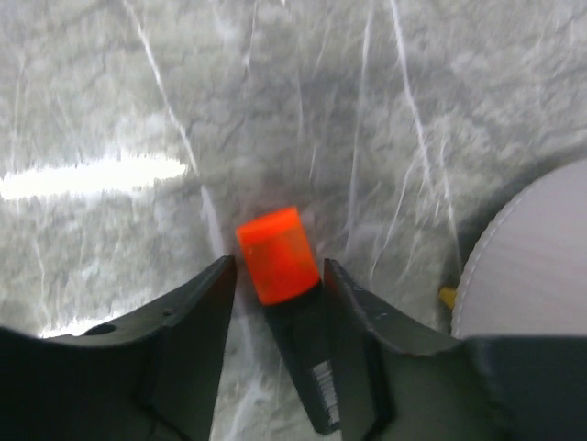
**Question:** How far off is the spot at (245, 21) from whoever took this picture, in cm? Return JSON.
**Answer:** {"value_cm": 13.7}

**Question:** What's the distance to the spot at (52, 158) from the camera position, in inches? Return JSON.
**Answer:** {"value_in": 5.2}

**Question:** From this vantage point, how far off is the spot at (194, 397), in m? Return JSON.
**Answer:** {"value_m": 0.091}

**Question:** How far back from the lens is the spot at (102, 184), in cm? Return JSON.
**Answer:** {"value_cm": 13.7}

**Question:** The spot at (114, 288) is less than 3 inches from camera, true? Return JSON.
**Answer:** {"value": false}

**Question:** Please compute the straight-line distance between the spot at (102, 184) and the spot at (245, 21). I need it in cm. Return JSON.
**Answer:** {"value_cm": 8.3}

